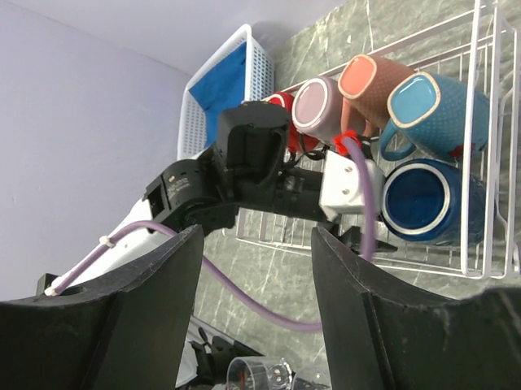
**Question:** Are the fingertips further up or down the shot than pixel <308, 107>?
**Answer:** The fingertips are further down in the shot.

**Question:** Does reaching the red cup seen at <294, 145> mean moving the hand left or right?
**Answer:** To grasp the red cup seen at <294, 145>, the jaws have to slide right.

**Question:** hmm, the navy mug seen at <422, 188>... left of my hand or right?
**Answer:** With respect to the fingers, the navy mug seen at <422, 188> is located on the right.

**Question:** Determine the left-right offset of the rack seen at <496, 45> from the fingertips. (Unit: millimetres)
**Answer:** The lateral move that lines the hand up with the rack seen at <496, 45> is 279 mm right.

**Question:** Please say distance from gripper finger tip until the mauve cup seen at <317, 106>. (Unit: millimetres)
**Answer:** From the fingertips, the distance to the mauve cup seen at <317, 106> comes to 329 mm.

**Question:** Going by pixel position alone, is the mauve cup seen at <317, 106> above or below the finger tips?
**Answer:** In the image, the mauve cup seen at <317, 106> is above the finger tips.

